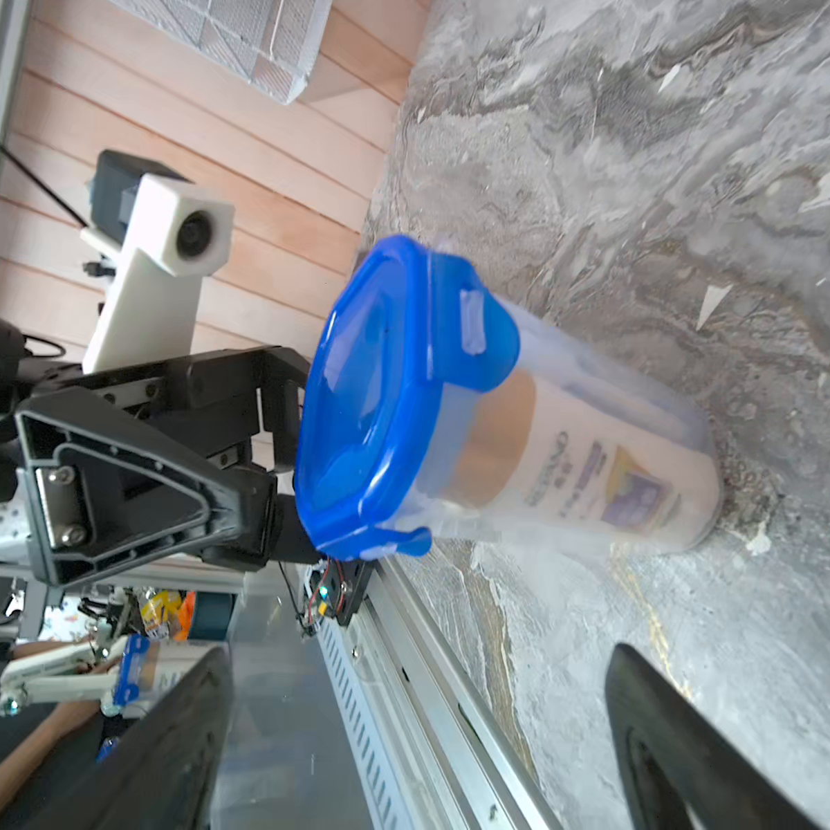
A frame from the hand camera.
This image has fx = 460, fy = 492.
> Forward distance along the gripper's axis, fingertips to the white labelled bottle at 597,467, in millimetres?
58 millimetres in the pointing direction.
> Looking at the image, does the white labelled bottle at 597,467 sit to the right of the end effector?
yes
